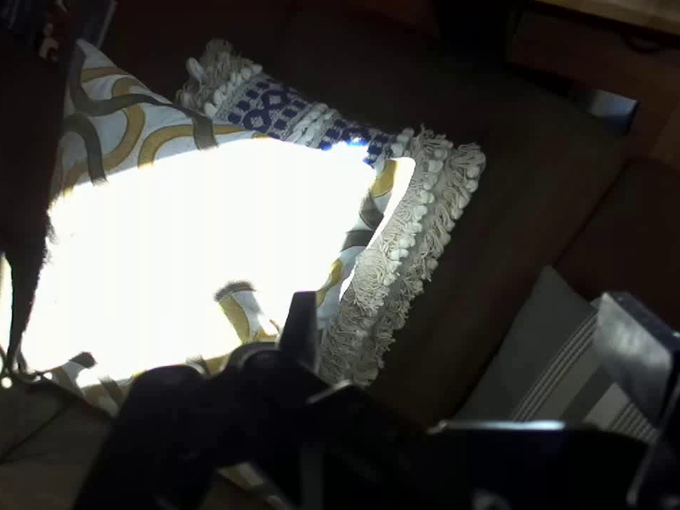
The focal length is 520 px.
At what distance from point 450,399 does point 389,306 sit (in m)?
0.218

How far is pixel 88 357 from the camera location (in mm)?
625

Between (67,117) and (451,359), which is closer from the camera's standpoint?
(67,117)

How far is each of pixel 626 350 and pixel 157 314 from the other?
52.2 centimetres

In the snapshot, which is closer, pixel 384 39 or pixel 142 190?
pixel 142 190

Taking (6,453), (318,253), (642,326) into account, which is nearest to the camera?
(642,326)

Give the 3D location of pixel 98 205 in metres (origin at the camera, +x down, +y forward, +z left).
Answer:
(-0.055, 0.592, 0.270)

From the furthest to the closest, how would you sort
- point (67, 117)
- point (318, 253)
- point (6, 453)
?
point (6, 453) > point (67, 117) > point (318, 253)

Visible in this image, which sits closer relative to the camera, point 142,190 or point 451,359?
point 142,190

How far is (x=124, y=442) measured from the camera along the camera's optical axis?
0.297 ft

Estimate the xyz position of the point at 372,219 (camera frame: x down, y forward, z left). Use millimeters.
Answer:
(-38, 555, -35)

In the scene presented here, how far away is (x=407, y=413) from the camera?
2.743ft

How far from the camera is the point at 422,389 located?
0.824 m

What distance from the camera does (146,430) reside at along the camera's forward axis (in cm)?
9.3

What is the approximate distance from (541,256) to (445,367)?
0.741ft

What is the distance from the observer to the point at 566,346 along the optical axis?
0.669 m

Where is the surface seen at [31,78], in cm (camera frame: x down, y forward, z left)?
(-31.8, 95.3, 55.3)

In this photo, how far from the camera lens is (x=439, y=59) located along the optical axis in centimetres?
75.1

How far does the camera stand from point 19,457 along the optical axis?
71.1 centimetres

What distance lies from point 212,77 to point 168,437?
28.39 inches

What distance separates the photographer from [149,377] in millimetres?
108

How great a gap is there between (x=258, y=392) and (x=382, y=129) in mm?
626

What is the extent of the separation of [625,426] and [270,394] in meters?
0.643
